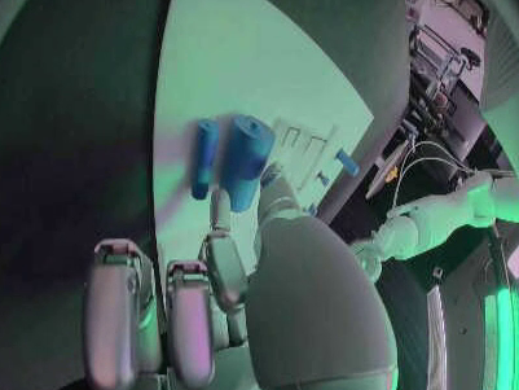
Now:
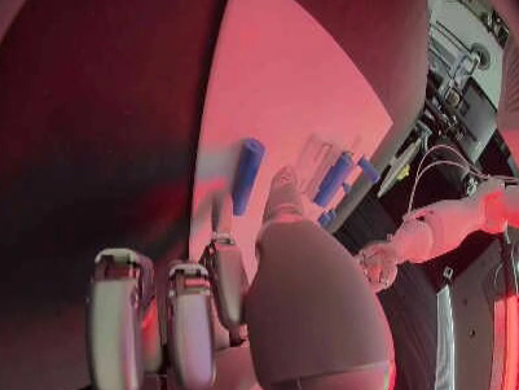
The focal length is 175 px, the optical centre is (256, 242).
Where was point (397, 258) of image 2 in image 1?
[382, 255]
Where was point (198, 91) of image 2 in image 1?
[151, 75]
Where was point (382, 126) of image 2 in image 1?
[362, 120]
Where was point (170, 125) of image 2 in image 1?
[126, 108]
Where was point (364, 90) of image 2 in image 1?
[336, 77]
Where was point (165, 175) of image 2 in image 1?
[124, 156]
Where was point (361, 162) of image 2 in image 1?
[340, 155]
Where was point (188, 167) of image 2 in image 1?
[146, 149]
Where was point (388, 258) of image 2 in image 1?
[373, 255]
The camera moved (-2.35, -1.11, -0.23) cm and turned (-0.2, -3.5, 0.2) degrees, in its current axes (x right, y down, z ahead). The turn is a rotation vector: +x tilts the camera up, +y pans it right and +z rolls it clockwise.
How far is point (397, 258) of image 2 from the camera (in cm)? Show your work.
Match in image 1: (382, 255)
Lens distortion: too large to triangulate
Depth ≈ 36.3 cm
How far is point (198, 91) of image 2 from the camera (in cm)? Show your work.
Match in image 1: (151, 75)
Lens distortion: too large to triangulate
Depth ≈ 7.2 cm
